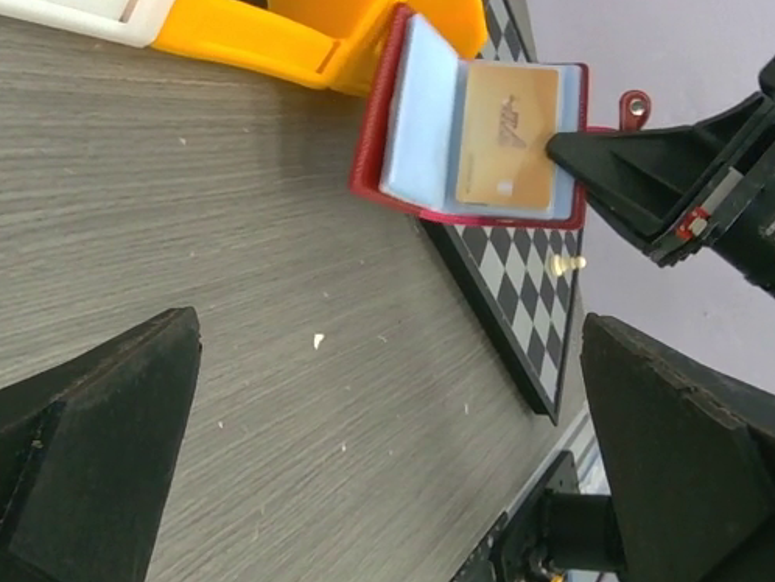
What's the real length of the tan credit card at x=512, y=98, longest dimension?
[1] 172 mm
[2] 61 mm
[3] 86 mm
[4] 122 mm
3
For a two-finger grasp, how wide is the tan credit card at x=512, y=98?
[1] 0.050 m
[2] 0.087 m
1
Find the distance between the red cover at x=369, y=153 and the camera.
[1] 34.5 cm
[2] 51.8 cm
1
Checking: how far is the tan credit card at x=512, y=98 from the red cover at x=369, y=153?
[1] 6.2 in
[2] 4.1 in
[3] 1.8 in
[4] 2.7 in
2
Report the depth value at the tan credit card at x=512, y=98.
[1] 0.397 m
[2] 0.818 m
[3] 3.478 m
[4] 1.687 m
1
